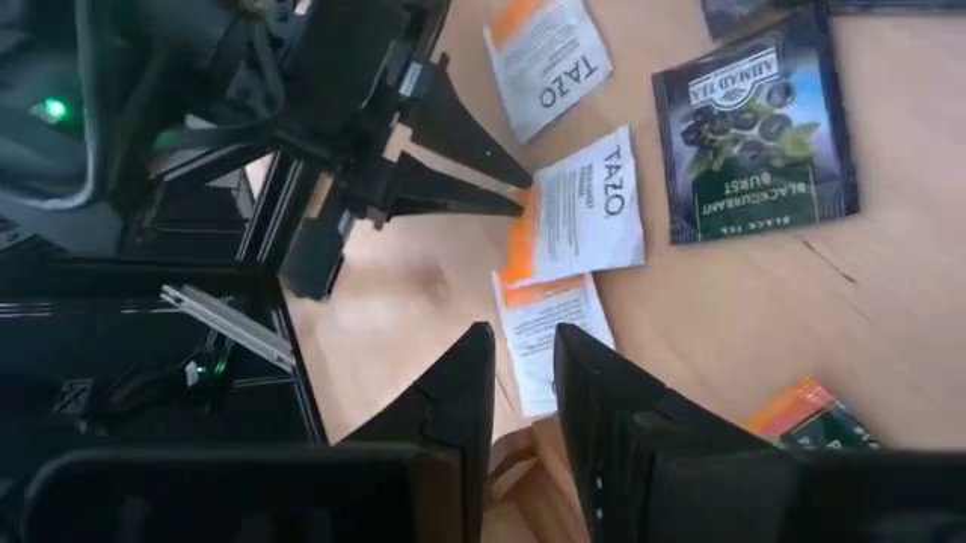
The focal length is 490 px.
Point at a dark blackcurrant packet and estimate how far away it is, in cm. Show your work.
Location: (755, 128)
Endpoints: (734, 41), (767, 231)
Apparent size = √((767 - 734)² + (231 - 41)²) = 193 px
True size ≈ 7.5 cm
Distance = focal length × true size / apparent size = 490 × 7.5 / 193 = 19.0 cm
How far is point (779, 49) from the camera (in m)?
0.174
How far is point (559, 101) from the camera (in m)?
0.250
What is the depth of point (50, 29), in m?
0.178
